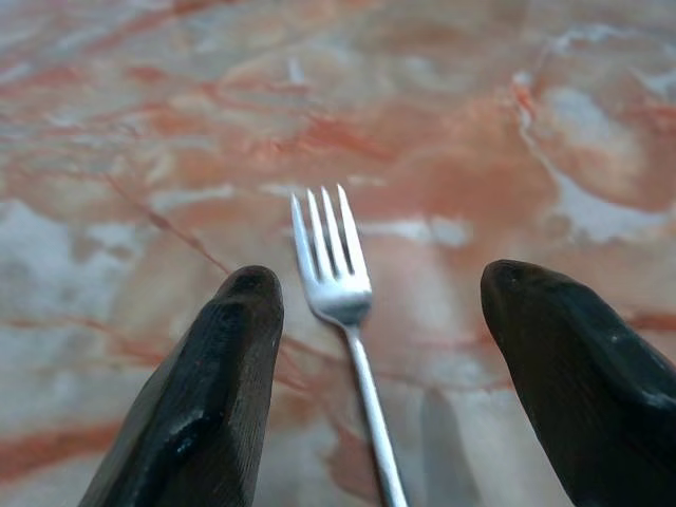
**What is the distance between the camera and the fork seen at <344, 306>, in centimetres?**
~14.6 centimetres.

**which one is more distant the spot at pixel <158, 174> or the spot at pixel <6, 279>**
The spot at pixel <158, 174>.

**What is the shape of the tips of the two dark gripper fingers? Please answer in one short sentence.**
The tips are narrow and rounded.

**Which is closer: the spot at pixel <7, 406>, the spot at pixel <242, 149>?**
The spot at pixel <7, 406>.

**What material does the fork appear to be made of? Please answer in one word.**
Metal

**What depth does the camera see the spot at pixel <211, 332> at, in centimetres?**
~6.8 centimetres.

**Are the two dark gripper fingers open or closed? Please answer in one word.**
Open

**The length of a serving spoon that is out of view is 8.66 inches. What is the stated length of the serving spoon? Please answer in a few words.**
8.66 inches

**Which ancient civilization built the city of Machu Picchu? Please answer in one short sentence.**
Machu Picchu was built by the Inca civilization.

